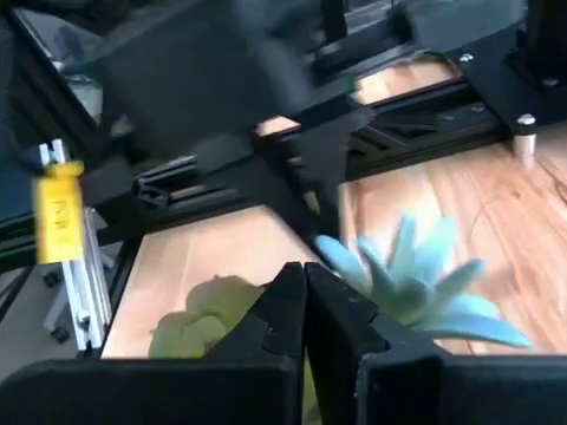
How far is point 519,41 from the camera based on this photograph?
0.289 meters

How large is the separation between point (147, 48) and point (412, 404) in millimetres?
91

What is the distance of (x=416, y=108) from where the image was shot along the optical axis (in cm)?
31.6

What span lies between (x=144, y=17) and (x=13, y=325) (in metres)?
1.999

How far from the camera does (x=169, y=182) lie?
0.352m

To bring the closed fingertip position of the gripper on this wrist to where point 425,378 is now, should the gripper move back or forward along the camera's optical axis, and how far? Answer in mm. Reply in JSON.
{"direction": "back", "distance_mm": 70}

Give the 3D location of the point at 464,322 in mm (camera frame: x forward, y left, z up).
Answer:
(121, -56, -34)

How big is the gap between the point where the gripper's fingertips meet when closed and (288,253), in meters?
0.159

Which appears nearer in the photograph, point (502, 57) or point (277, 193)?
point (277, 193)

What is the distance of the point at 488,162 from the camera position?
268mm

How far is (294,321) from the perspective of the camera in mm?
70

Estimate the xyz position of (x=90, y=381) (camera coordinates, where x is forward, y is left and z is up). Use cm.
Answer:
(3.4, 1.8, -1.6)

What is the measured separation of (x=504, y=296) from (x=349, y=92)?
13.6 cm

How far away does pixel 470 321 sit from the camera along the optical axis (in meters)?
0.121

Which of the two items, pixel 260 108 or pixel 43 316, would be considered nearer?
pixel 260 108

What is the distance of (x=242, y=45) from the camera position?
88 mm

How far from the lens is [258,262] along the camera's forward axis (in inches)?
10.67

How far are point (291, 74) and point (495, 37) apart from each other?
0.317m

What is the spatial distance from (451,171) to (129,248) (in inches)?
10.48

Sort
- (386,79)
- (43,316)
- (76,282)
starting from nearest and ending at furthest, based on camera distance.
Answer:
(76,282) < (386,79) < (43,316)

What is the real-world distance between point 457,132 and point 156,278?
24.7 cm

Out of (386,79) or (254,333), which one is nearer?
(254,333)

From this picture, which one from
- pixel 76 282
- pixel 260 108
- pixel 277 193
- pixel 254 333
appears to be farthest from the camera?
pixel 76 282

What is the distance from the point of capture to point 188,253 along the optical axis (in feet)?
0.995

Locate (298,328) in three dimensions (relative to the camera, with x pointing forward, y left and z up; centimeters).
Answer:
(6.8, -0.3, -2.0)

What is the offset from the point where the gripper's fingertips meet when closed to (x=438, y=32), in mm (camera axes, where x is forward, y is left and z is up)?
(13, -42, 76)

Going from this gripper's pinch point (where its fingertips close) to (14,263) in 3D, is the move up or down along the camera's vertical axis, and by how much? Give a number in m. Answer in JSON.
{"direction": "down", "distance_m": 0.034}
